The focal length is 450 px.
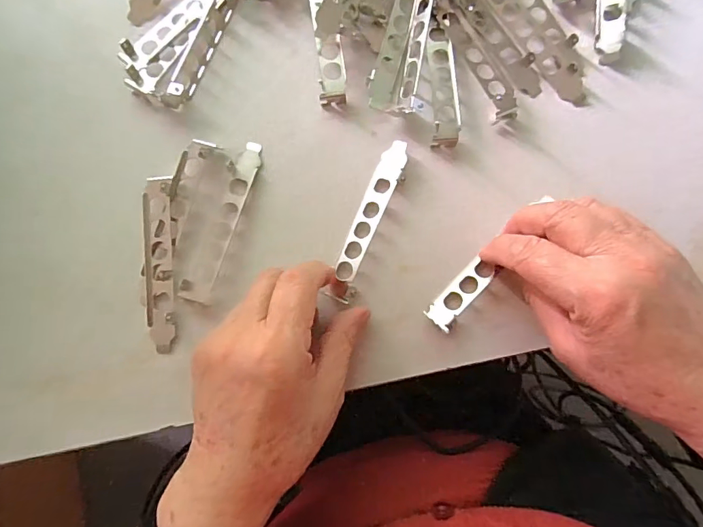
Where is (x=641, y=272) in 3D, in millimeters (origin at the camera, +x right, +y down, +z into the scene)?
(145, 4, 224)

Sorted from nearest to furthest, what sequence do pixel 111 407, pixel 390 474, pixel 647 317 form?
pixel 647 317, pixel 111 407, pixel 390 474

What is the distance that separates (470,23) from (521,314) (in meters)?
0.214

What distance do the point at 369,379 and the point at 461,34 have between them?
25.8 centimetres

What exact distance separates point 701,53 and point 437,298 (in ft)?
0.901

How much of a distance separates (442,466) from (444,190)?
214mm

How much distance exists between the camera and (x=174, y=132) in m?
0.333

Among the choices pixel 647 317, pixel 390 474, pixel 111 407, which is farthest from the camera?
pixel 390 474

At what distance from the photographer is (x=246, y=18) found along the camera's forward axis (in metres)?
0.337

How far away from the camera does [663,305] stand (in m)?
0.223

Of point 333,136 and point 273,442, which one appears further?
point 333,136

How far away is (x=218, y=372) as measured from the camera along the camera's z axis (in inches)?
9.68

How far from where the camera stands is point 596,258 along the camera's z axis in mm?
236

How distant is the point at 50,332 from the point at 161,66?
0.205 m

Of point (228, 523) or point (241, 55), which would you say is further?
point (241, 55)

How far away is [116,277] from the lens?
1.077 ft

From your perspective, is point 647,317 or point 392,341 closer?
point 647,317

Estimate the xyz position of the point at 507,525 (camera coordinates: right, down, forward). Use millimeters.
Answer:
(93, 155, 275)

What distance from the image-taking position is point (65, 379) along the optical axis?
1.039 ft

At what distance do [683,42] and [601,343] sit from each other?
0.258m

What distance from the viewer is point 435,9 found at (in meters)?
0.325

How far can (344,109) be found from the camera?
32.9 cm

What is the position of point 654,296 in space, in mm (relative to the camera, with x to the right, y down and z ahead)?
(150, 16, 222)
